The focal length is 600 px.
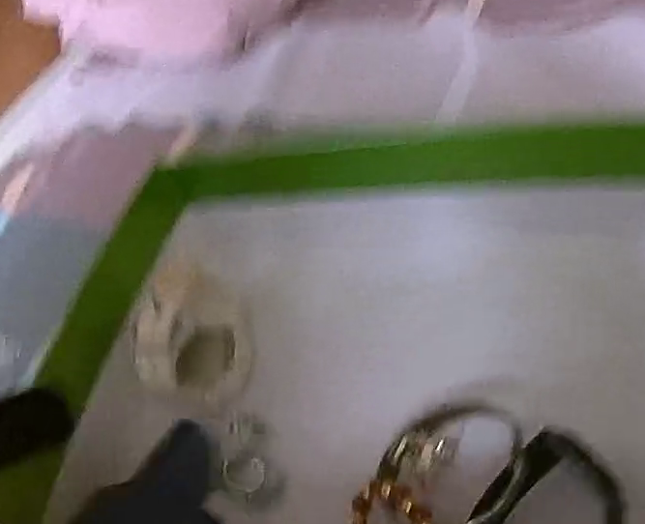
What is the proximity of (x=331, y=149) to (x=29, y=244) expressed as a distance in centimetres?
31.1

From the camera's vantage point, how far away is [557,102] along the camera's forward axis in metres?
0.323

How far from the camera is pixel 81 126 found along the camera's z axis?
1.790ft

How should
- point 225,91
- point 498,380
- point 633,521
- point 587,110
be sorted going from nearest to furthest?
point 633,521 → point 498,380 → point 587,110 → point 225,91

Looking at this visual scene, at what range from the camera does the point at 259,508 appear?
229mm

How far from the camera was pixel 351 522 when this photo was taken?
0.209m

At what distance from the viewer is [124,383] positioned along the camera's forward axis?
276 millimetres

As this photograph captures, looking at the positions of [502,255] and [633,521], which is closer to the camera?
[633,521]

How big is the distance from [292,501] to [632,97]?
0.282 m

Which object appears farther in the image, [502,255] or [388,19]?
[388,19]

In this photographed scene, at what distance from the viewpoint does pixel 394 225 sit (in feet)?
0.928

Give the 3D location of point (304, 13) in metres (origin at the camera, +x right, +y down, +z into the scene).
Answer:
(-0.025, -0.241, 0.547)

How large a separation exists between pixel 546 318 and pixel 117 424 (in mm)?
204

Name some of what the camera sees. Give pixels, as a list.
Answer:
- thin silver bangle (460, 433)

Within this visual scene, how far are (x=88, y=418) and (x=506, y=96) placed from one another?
296 millimetres

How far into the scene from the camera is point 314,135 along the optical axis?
39.0 cm

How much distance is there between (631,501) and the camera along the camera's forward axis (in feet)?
0.565

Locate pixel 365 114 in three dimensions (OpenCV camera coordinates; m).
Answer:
(0.026, -0.098, 0.386)
